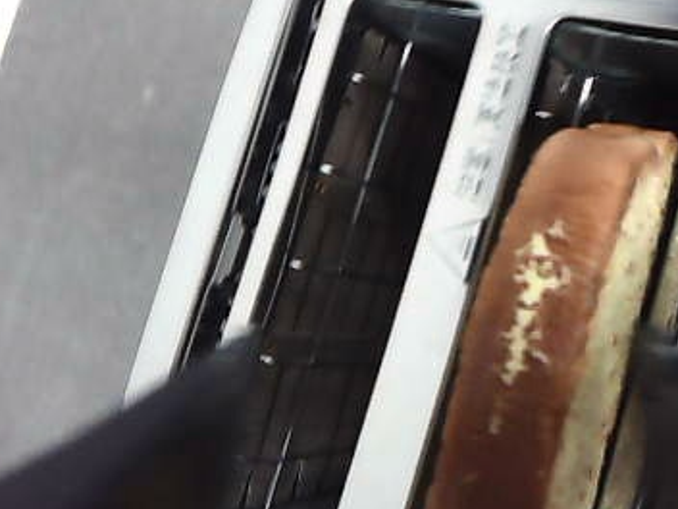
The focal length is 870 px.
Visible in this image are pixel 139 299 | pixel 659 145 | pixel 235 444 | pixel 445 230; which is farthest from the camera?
pixel 139 299

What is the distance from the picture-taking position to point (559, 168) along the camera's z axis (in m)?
0.142

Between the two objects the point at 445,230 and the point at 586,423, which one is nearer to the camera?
the point at 586,423

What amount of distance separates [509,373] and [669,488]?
0.088 ft

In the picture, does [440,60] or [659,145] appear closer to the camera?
[659,145]

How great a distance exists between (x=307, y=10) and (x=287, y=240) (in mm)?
58

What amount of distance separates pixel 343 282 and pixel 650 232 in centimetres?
10.8

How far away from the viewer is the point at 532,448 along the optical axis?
0.126 meters

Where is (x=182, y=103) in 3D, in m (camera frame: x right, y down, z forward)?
(-0.085, -0.083, 0.486)

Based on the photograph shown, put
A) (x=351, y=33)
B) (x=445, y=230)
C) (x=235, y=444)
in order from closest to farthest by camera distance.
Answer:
(x=235, y=444)
(x=445, y=230)
(x=351, y=33)

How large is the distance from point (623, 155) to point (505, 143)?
0.047m

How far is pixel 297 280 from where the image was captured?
227 mm

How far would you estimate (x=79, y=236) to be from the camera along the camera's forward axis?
519mm

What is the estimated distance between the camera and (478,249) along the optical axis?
0.185 meters

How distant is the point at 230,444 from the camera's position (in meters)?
0.123

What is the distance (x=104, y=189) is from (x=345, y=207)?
308mm

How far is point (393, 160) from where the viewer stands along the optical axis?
243 mm

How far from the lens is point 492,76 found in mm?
188

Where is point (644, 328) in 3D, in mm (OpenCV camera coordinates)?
(46, 11, 130)

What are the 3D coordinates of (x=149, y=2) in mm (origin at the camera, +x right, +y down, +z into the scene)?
(-108, -145, 509)

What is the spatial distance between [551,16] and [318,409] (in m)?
0.119

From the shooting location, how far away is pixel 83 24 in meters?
0.536

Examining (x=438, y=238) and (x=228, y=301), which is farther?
(x=228, y=301)
